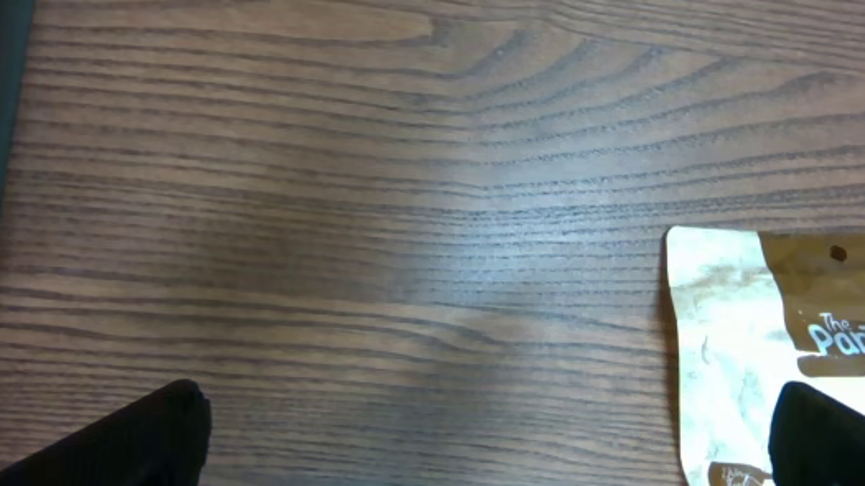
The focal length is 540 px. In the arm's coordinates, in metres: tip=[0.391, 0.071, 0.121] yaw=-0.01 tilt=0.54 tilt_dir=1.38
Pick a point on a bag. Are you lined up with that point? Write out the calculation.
Bag: pixel (864, 317)
Where the gripper would land: (448, 326)
Offset right in the picture ≈ 0.176 m
Offset up in the picture ≈ 0.004 m
Picture right, in the arm's axes = (cos(yaw), sin(yaw)) = (cos(-0.01), sin(-0.01)) = (1.000, -0.010)
Picture up, in the arm's axes = (-sin(yaw), cos(yaw)) = (0.010, 1.000)
Move = offset right × picture right + offset up × picture up = 0.176 × (1.000, -0.010) + 0.004 × (0.010, 1.000) = (0.176, 0.002) m
Goal = tip + move = (0.391, 0.071) + (0.176, 0.002) = (0.567, 0.073) m
Distance to move = √(0.176² + 0.002²) = 0.176 m
Lined up (within 0.02 m)? 0.176 ≥ 0.02, so no
